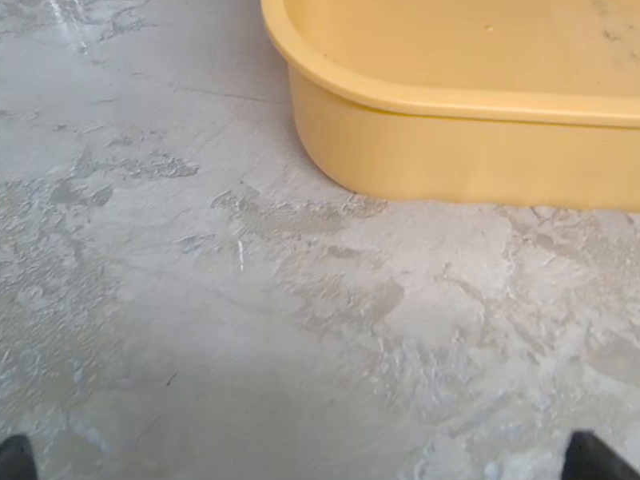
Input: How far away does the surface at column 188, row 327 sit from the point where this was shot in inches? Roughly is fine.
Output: 7
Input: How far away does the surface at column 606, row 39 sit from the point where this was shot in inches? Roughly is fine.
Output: 10
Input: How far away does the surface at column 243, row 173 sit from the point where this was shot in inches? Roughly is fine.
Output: 8
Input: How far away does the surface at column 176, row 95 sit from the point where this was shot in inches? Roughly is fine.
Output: 9
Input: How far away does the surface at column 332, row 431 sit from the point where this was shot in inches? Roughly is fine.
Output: 7
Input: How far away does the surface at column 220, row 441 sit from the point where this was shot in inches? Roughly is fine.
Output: 6
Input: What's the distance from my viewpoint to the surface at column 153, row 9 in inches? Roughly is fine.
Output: 10
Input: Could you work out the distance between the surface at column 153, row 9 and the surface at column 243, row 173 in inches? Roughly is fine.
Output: 4
